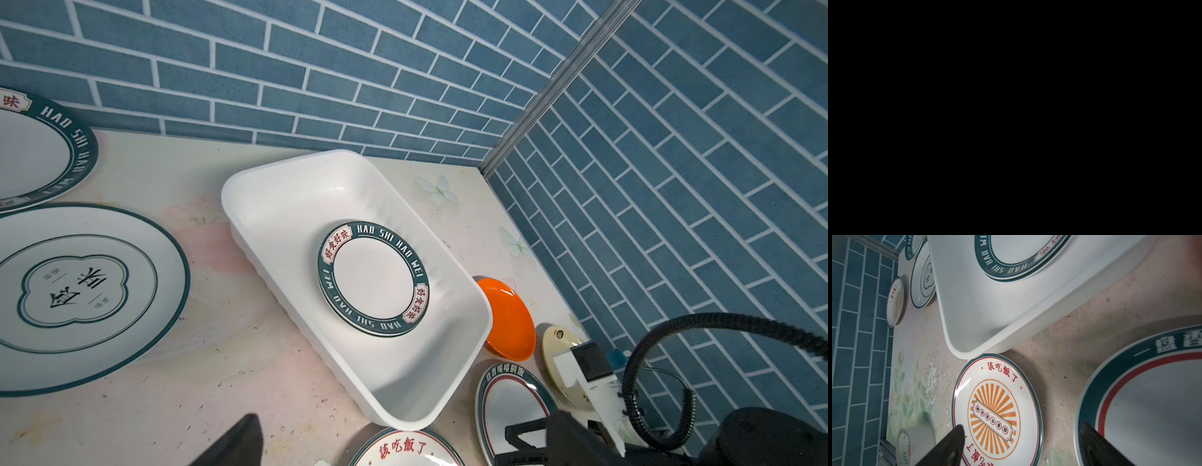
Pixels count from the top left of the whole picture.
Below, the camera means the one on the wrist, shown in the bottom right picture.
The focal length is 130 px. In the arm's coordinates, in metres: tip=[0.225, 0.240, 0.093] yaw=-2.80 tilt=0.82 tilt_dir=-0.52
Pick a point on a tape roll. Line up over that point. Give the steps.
Tape roll: pixel (915, 437)
Going straight down, the gripper lands at: (1056, 406)
Error right in the image ≈ -0.298 m
Error up in the image ≈ -0.090 m
Image right, in the arm's axes = (cos(yaw), sin(yaw)) = (cos(-2.80), sin(-2.80)) = (-0.942, -0.335)
Image up, in the arm's axes = (-sin(yaw), cos(yaw)) = (0.335, -0.942)
Move = error right · image right + error up · image up = -0.298 · (-0.942, -0.335) + (-0.090) · (0.335, -0.942) = (0.251, 0.185) m
New position = tip + move = (0.225, 0.240) + (0.251, 0.185) = (0.476, 0.425) m
Distance to move = √(0.251² + 0.185²) = 0.312 m
Lined up before the move (within 0.02 m)? 0.312 ≥ 0.02, so no
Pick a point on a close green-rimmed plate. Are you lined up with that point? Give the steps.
Close green-rimmed plate: pixel (1152, 405)
Going straight down, the gripper lands at: (1056, 406)
Error right in the image ≈ 0.087 m
Error up in the image ≈ 0.011 m
Image right, in the arm's axes = (cos(yaw), sin(yaw)) = (cos(-2.80), sin(-2.80)) = (-0.942, -0.335)
Image up, in the arm's axes = (-sin(yaw), cos(yaw)) = (0.335, -0.942)
Move = error right · image right + error up · image up = 0.087 · (-0.942, -0.335) + 0.011 · (0.335, -0.942) = (-0.078, -0.040) m
New position = tip + move = (0.225, 0.240) + (-0.078, -0.040) = (0.147, 0.200) m
Distance to move = √((-0.078)² + (-0.040)²) = 0.088 m
Lined up (within 0.02 m)? 0.088 ≥ 0.02, so no
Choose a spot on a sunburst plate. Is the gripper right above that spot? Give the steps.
Sunburst plate: pixel (997, 409)
Going straight down, the gripper lands at: (1056, 406)
Error right in the image ≈ -0.093 m
Error up in the image ≈ -0.015 m
Image right, in the arm's axes = (cos(yaw), sin(yaw)) = (cos(-2.80), sin(-2.80)) = (-0.942, -0.335)
Image up, in the arm's axes = (-sin(yaw), cos(yaw)) = (0.335, -0.942)
Move = error right · image right + error up · image up = -0.093 · (-0.942, -0.335) + (-0.015) · (0.335, -0.942) = (0.083, 0.045) m
New position = tip + move = (0.225, 0.240) + (0.083, 0.045) = (0.308, 0.285) m
Distance to move = √(0.083² + 0.045²) = 0.094 m
Lined up (within 0.02 m)? 0.094 ≥ 0.02, so no
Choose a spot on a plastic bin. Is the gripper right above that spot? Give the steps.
Plastic bin: pixel (991, 314)
Going straight down, the gripper lands at: (1056, 406)
Error right in the image ≈ -0.108 m
Error up in the image ≈ 0.133 m
Image right, in the arm's axes = (cos(yaw), sin(yaw)) = (cos(-2.80), sin(-2.80)) = (-0.942, -0.335)
Image up, in the arm's axes = (-sin(yaw), cos(yaw)) = (0.335, -0.942)
Move = error right · image right + error up · image up = -0.108 · (-0.942, -0.335) + 0.133 · (0.335, -0.942) = (0.146, -0.089) m
New position = tip + move = (0.225, 0.240) + (0.146, -0.089) = (0.371, 0.151) m
Distance to move = √(0.146² + (-0.089)²) = 0.171 m
Lined up (within 0.02 m)? 0.171 ≥ 0.02, so no
